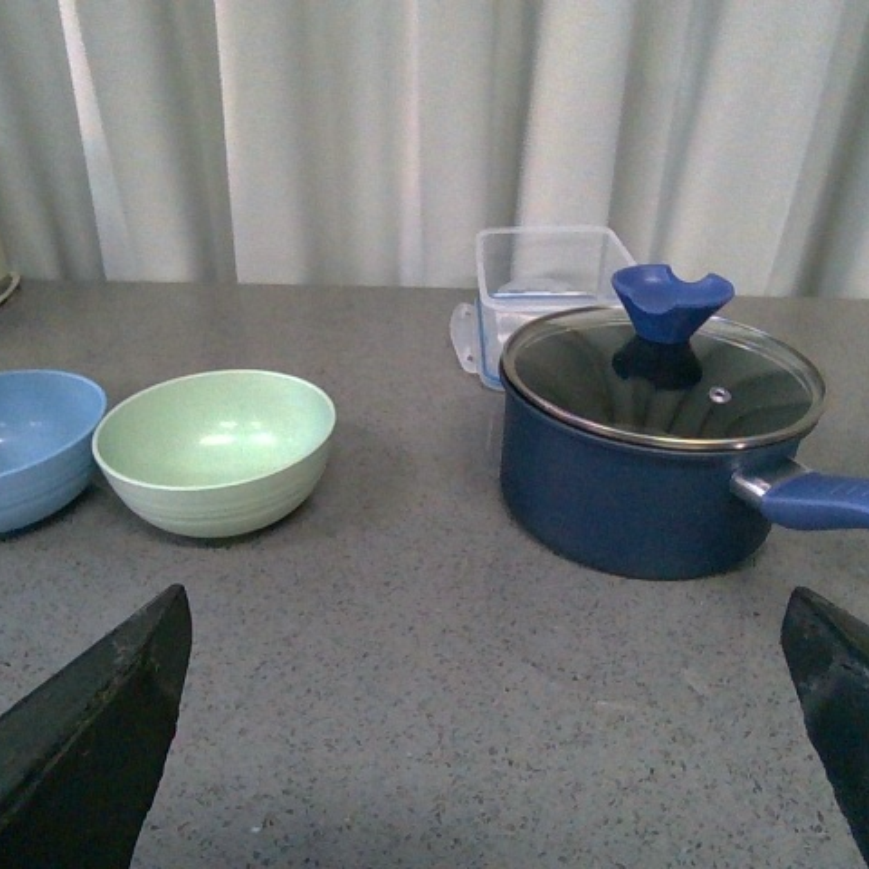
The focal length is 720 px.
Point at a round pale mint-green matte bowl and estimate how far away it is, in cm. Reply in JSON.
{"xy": [214, 453], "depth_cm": 46.3}
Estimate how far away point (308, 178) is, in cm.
73.3
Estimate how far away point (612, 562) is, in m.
0.38
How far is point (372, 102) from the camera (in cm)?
70.0
